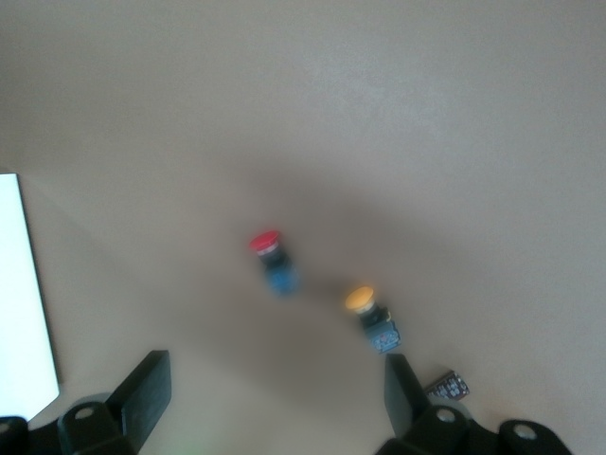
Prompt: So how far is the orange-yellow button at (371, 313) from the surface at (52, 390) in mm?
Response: 509 mm

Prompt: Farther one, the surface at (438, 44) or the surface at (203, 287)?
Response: the surface at (203, 287)

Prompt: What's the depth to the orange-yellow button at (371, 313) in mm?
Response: 449 mm

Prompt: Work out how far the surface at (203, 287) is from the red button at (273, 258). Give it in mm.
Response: 127 mm

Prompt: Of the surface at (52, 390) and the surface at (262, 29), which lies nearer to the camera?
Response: the surface at (262, 29)

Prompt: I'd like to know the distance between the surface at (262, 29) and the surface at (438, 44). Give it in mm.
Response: 195 mm

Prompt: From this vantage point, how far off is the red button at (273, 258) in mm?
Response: 442 mm

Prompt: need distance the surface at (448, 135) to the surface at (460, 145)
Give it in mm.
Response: 18 mm

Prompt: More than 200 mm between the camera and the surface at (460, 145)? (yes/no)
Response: yes

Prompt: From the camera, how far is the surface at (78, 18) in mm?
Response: 442 mm

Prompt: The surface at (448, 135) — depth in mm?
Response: 411 mm

